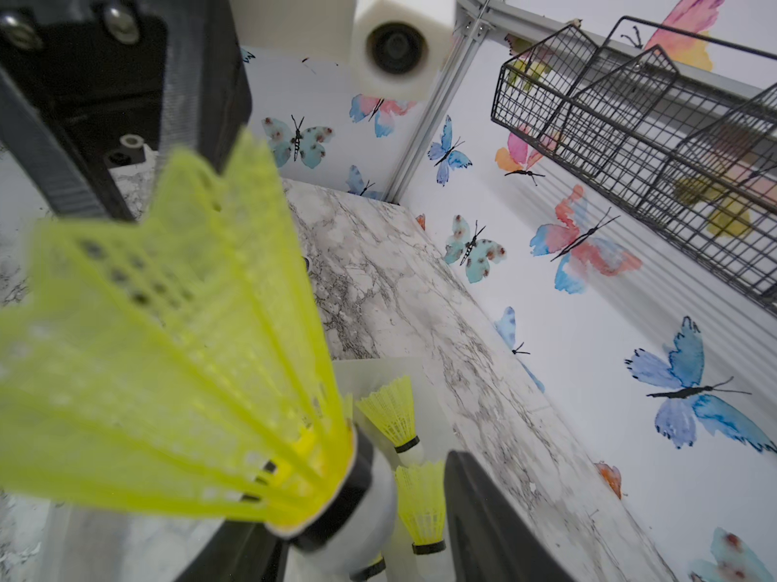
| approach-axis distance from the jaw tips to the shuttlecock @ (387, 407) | 16.7 cm |
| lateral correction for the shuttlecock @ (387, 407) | right |
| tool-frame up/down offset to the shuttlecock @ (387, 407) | down by 14.2 cm |
